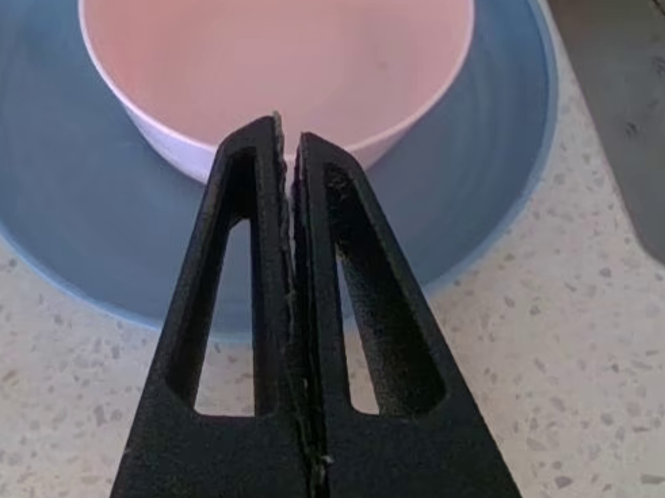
I want the depth gap: how far behind the plate at pixel <29, 141> is the spot at pixel <653, 276>, in cm? Format: JSON
=> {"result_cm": 4.2}
what's the real distance the spot at pixel <385, 169> to the plate at pixel <29, 141>
Use cm. Format: JSON
=> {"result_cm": 10.9}
I'm wondering how far the spot at pixel <653, 276> is from the spot at pixel <515, 64>. Use cm. Format: JSON
=> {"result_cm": 8.1}
